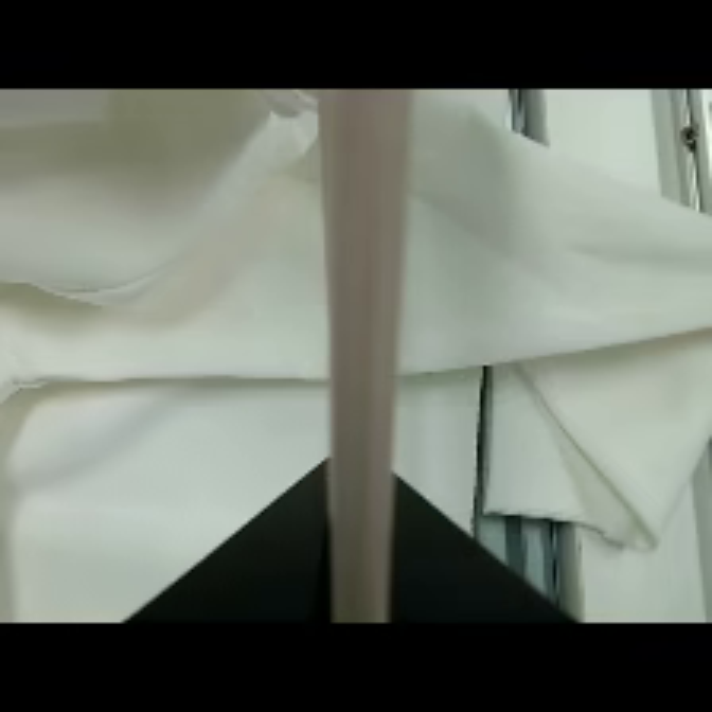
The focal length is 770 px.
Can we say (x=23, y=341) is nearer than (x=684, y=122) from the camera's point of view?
Yes

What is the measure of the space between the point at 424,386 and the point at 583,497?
0.268 feet

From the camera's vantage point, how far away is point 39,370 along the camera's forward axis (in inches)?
9.96

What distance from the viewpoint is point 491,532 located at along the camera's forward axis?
0.982 feet

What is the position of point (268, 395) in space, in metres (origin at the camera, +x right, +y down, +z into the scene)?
(-0.023, 0.010, 0.278)

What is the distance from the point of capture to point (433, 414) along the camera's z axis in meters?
0.297

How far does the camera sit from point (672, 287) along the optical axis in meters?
0.304

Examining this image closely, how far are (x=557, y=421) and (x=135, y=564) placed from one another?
17.4 centimetres

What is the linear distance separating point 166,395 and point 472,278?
12.7cm

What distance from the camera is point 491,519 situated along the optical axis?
0.300 meters

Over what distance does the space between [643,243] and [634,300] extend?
0.079 ft

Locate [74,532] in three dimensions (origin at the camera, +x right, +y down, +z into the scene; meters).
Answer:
(-0.085, 0.054, 0.252)

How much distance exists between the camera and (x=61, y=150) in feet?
0.848

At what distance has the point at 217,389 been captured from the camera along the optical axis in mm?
272

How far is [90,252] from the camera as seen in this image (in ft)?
0.858

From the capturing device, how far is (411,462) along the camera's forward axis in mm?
292

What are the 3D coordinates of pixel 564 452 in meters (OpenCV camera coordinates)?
(0.095, 0.035, 0.312)

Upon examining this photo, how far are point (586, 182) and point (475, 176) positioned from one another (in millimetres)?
52

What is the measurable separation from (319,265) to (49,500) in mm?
126
